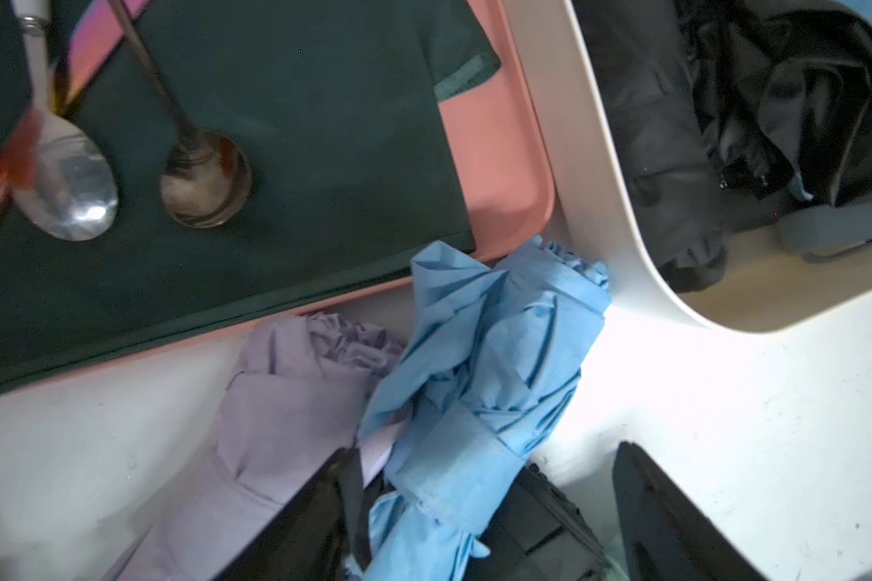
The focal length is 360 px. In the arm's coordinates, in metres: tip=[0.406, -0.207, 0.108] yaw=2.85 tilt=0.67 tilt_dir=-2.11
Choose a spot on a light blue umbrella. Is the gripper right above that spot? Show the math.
Light blue umbrella: pixel (499, 344)
Going straight down, the gripper lands at: (471, 425)
Error right in the picture ≈ 0.010 m
Error up in the picture ≈ 0.027 m
Picture right, in the arm's axes = (cos(yaw), sin(yaw)) = (cos(2.85), sin(2.85)) = (-0.958, 0.287)
Picture up, in the arm's axes = (-sin(yaw), cos(yaw)) = (-0.287, -0.958)
Move = error right × picture right + error up × picture up = 0.010 × (-0.958, 0.287) + 0.027 × (-0.287, -0.958) = (-0.017, -0.023) m
Target = tip + move = (0.406, -0.207) + (-0.017, -0.023) = (0.389, -0.230) m
Distance to move = √((-0.017)² + (-0.023)²) = 0.029 m
Lined up (within 0.02 m)? 0.029 ≥ 0.02, so no
